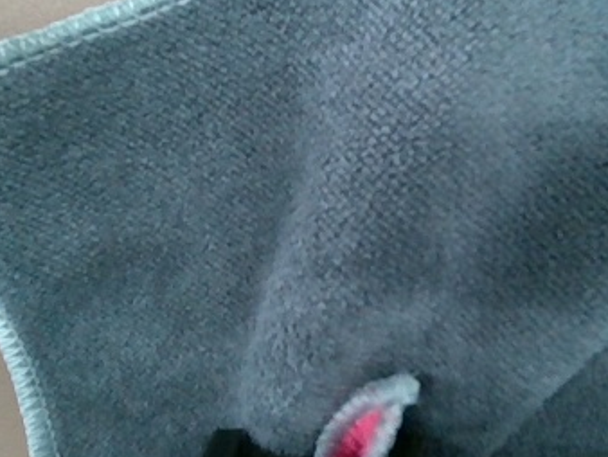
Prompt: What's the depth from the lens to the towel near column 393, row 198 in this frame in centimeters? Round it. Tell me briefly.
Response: It's roughly 14 cm from the lens.

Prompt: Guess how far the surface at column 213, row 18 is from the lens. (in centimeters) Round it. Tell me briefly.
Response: Depth: 15 cm.

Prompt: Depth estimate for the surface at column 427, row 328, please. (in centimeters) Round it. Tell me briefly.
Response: Approximately 15 cm.

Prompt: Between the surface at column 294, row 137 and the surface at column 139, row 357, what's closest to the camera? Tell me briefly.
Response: The surface at column 294, row 137 sits closer.

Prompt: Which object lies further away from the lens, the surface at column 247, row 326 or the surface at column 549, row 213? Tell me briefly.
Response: The surface at column 247, row 326, by depth.

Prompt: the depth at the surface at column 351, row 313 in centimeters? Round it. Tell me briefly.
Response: That's 14 cm.

